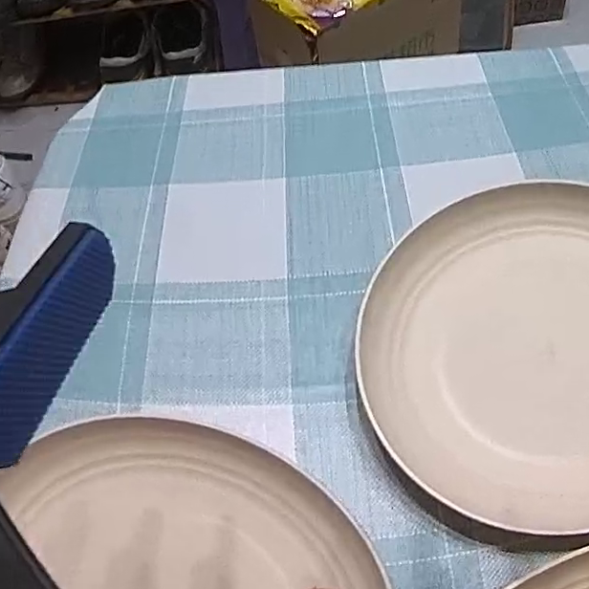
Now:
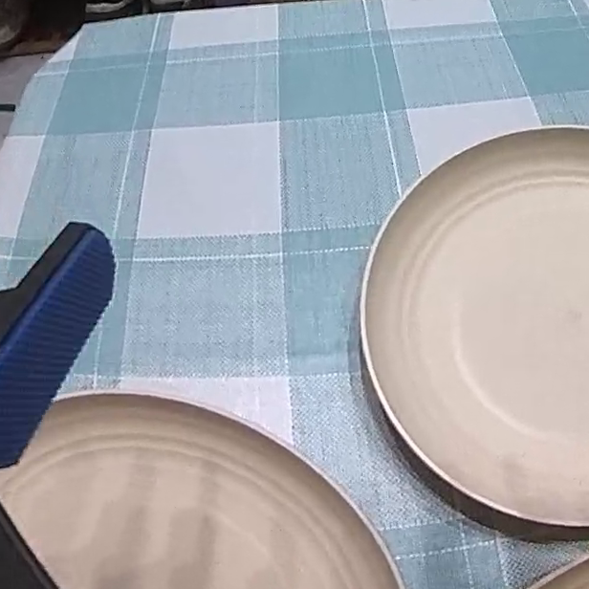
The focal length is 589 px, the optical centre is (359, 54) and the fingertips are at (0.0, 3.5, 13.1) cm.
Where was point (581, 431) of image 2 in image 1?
[559, 452]
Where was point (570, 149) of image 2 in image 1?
[551, 201]
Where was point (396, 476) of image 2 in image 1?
[387, 492]
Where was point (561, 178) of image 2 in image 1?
[542, 227]
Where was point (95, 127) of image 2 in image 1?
[115, 182]
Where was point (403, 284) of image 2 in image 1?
[395, 323]
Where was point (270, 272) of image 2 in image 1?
[276, 312]
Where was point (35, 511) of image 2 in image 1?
[51, 527]
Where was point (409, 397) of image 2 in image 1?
[399, 423]
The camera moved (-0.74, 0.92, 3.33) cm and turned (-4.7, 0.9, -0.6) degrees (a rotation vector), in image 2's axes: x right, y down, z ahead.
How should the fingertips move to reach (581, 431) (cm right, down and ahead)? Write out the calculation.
In image 1: (559, 452)
Lens distortion: too large to triangulate
Depth: about 19.4 cm
Right of the camera: about 9.2 cm
Down from the camera: about 15.6 cm
Offset = (right, down, depth) - fingertips = (9.2, 15.6, 19.4) - (0.0, 3.5, 13.1) = (9.2, 12.1, 6.3) cm
If I closed now, would that point be between the fingertips? no
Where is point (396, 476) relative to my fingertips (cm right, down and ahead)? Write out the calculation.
In image 1: (387, 492)
Lens distortion: too large to triangulate
Depth: about 18.6 cm
Right of the camera: about 1.4 cm
Down from the camera: about 16.5 cm
Offset = (right, down, depth) - fingertips = (1.4, 16.5, 18.6) - (0.0, 3.5, 13.1) = (1.4, 13.0, 5.5) cm
If I closed now, would that point be between the fingertips? no
